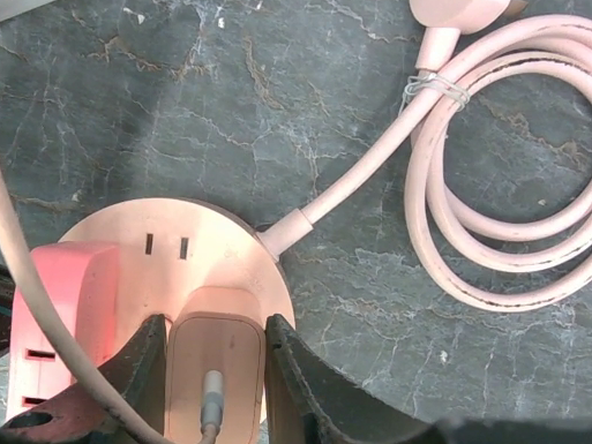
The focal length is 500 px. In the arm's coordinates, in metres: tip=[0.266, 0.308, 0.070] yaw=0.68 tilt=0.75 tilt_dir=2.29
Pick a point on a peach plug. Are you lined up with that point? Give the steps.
Peach plug: at (239, 370)
Going straight down, the gripper lands at: (217, 324)
Offset right in the picture ≈ 0.007 m
Offset up in the picture ≈ -0.010 m
Picture right, in the arm's axes = (cos(yaw), sin(yaw)) = (cos(0.68), sin(0.68)) = (0.778, 0.629)
Picture up, in the arm's axes = (-sin(yaw), cos(yaw)) = (-0.629, 0.778)
Move = offset right × picture right + offset up × picture up = 0.007 × (0.778, 0.629) + (-0.010) × (-0.629, 0.778) = (0.012, -0.003) m
New position = tip + move = (0.266, 0.308) + (0.012, -0.003) = (0.278, 0.305) m
Length of the move = √(0.012² + (-0.003)²) = 0.012 m
Lined up (within 0.02 m)? 0.012 < 0.02, so yes
